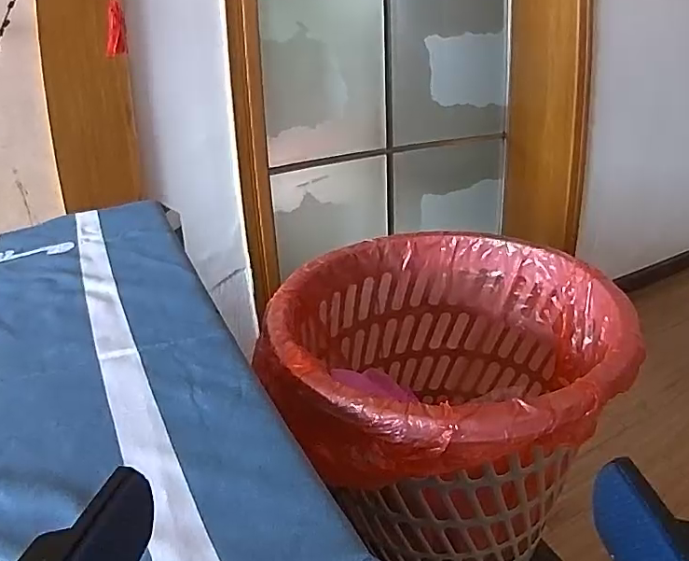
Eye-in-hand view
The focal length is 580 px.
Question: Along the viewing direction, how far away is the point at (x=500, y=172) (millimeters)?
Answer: 1849

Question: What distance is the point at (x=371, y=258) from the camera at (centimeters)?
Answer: 53.5

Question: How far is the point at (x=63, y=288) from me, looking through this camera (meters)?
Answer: 0.469

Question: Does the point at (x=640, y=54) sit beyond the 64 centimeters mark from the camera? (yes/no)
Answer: yes

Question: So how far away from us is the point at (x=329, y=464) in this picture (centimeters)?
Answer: 34.9

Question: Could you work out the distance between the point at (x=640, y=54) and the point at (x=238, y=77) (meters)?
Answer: 1.288

